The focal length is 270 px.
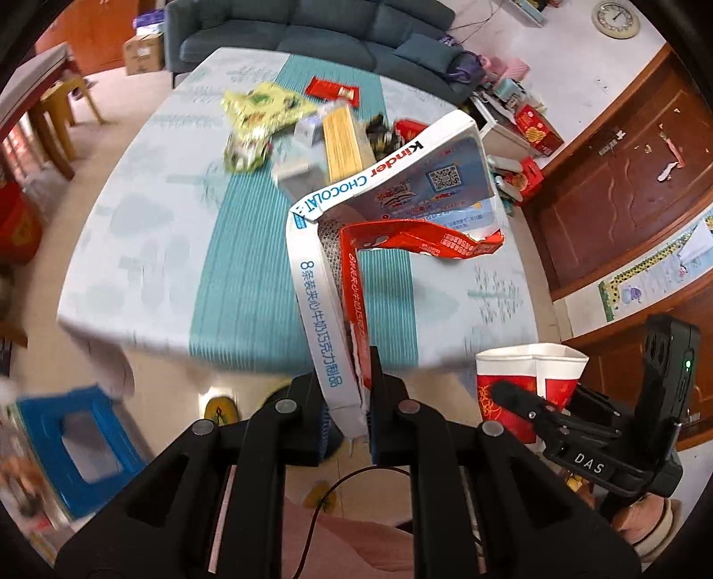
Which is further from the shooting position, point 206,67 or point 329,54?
point 329,54

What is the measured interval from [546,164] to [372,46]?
1.569 m

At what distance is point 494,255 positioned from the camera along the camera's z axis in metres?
0.406

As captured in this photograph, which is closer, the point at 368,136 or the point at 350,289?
the point at 350,289

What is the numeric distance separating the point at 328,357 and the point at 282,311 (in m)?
0.184

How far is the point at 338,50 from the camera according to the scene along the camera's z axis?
46.19 inches

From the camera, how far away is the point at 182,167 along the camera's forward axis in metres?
0.278

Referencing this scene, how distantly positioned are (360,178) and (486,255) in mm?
367

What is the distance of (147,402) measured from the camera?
2.091 feet

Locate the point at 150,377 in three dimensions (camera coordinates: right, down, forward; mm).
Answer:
(-645, 312, 673)

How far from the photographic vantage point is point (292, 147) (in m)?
0.347

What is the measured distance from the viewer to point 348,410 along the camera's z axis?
0.283 feet

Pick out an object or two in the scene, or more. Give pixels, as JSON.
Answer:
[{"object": "torn Kinder chocolate box", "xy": [428, 178]}]

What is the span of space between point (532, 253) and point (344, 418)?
2112mm

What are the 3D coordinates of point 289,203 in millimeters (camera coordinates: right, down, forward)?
(-72, -91, 309)

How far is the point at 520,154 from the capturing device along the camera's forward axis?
163.2 centimetres

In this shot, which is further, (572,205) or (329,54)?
(572,205)

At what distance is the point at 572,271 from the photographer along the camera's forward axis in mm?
1609
